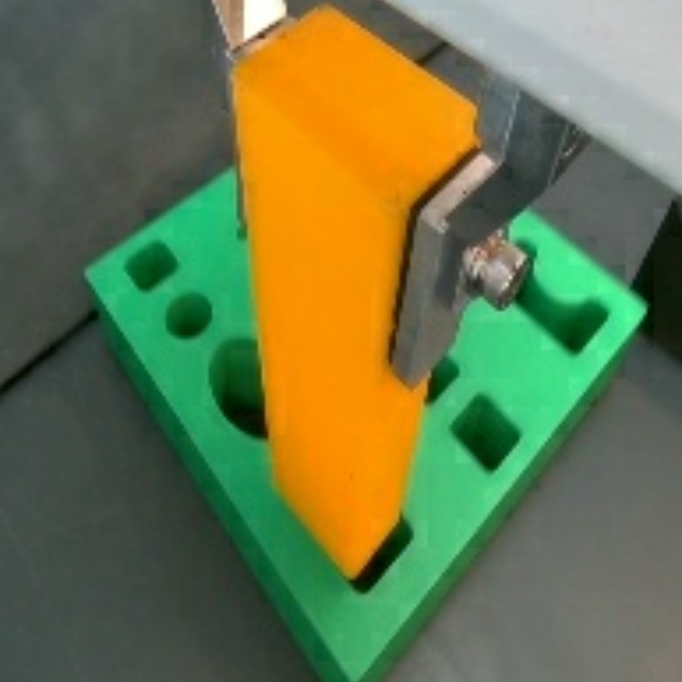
### Work out how far the spot at pixel (485,362) is from the camera's viewpoint.
about 29.8 centimeters

### Work out how far the spot at pixel (93,630) is from the camera's viewpoint.
about 26.5 centimeters

### Work out how far the spot at pixel (79,302) is from the camera's viewpoint.
about 35.8 centimeters

